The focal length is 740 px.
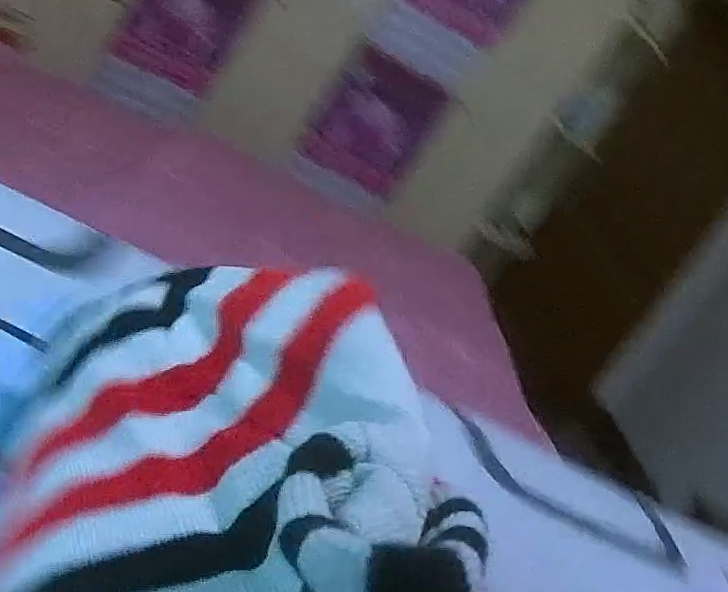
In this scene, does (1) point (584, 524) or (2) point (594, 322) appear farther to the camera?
(2) point (594, 322)

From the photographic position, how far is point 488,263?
318.4 centimetres

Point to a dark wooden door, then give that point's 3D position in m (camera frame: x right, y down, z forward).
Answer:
(650,221), at (1.297, -0.375, 3.212)

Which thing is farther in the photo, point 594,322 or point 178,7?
point 594,322

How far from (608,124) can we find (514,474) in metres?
2.768

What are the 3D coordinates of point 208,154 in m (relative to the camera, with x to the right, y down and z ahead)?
(-0.371, -0.346, 1.734)

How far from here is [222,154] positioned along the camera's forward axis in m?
1.777

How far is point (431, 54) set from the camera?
246.5cm

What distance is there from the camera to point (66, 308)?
1.355 ft

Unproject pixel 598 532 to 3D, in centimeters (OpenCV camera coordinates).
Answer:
(18.4, 18.1, 53.5)

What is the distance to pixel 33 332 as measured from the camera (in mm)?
376

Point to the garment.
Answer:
(193, 428)

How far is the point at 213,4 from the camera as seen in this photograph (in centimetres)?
231.8

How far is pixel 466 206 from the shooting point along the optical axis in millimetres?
2709

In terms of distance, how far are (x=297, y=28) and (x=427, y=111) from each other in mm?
536

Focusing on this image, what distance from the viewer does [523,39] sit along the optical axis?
2465mm

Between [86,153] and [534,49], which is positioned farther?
[534,49]

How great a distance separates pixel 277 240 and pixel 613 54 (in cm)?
206.4

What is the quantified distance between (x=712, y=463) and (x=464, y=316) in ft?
5.646
